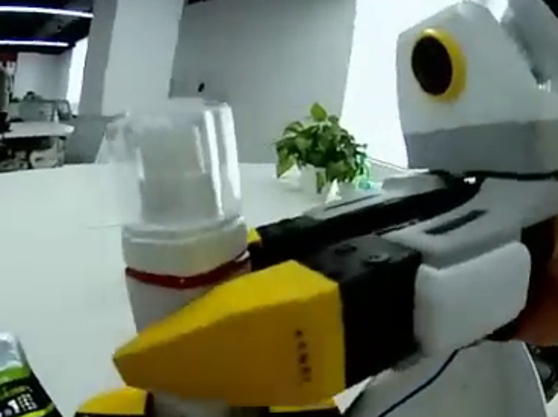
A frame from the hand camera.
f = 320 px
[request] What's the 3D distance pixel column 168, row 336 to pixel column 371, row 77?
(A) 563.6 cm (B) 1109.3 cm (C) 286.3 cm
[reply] C
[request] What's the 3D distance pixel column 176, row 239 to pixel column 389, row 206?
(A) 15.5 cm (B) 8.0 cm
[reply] B
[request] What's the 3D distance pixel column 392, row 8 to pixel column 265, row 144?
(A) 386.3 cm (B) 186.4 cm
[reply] B
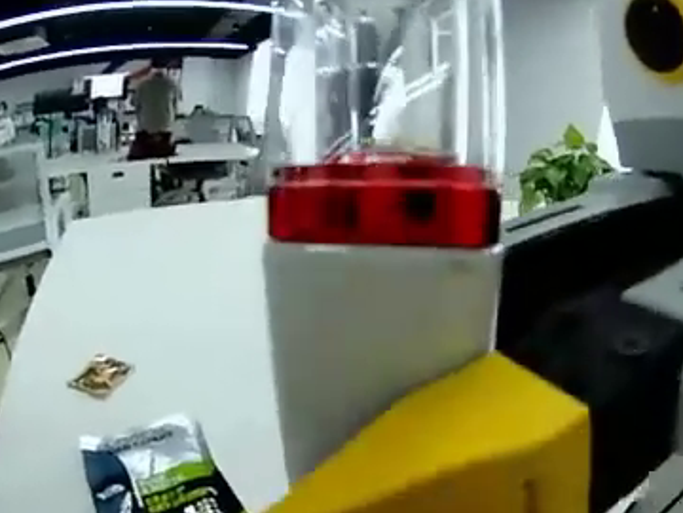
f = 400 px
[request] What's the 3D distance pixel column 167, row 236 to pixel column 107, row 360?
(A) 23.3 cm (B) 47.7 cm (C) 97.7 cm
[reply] B
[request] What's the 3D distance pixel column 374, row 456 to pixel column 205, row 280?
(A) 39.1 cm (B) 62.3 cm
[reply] B
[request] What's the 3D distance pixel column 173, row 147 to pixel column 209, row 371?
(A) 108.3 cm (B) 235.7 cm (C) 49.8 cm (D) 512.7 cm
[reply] B
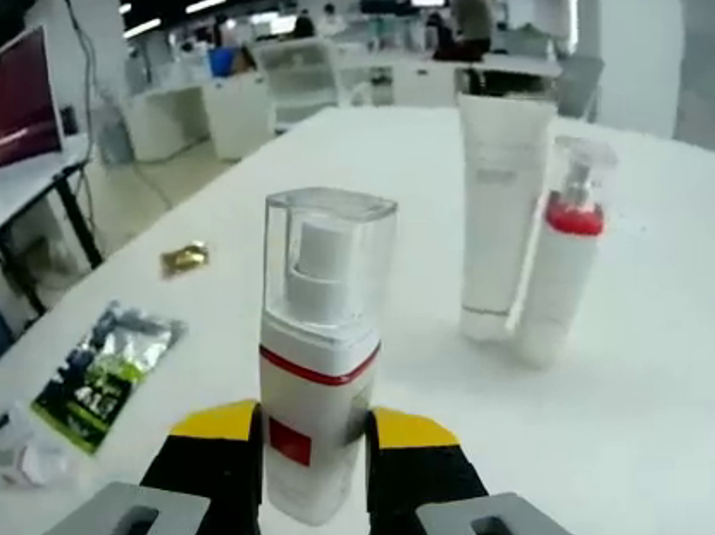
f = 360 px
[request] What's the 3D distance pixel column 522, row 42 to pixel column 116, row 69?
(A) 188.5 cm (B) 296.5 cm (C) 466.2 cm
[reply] C
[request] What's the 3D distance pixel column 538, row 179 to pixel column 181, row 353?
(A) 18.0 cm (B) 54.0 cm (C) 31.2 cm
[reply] C
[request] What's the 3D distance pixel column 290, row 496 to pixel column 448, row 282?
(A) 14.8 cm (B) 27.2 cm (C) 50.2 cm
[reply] B
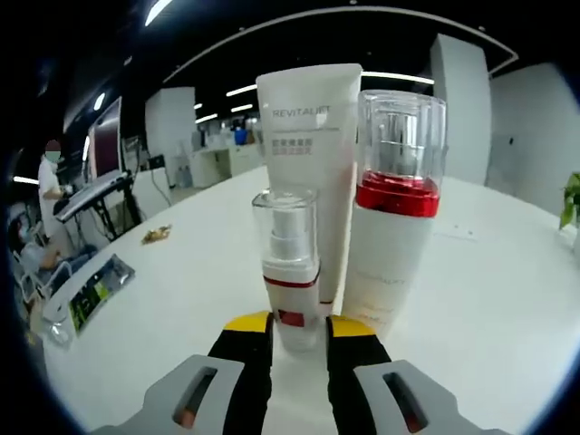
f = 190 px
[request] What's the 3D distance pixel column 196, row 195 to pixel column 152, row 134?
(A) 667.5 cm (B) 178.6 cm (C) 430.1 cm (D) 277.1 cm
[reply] C
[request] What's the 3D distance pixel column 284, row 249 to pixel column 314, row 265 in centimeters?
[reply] 1.5 cm.
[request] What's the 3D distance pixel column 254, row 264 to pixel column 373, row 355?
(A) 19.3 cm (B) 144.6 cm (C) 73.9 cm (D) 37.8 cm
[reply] A
